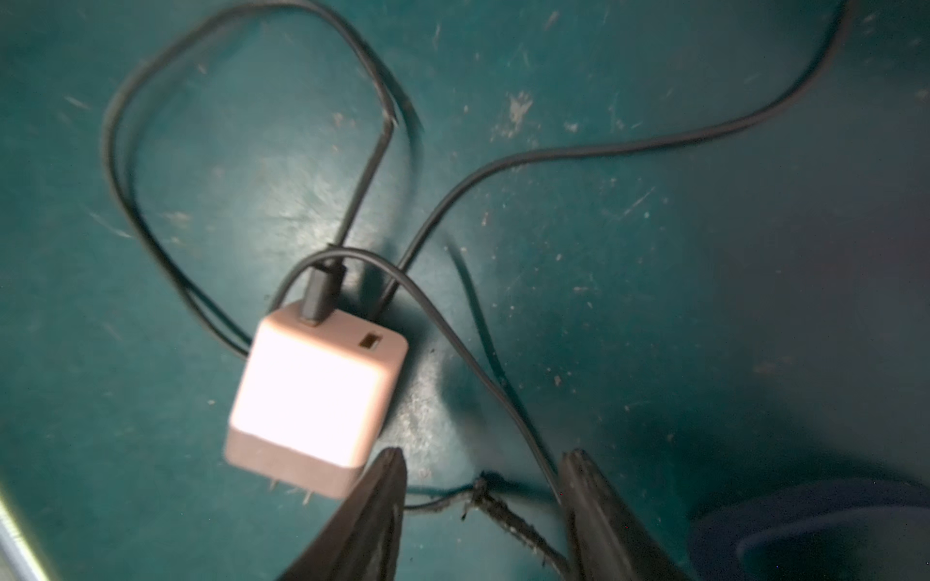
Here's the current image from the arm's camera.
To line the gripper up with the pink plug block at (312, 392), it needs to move 48 mm to the left.
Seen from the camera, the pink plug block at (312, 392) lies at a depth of 95 mm.
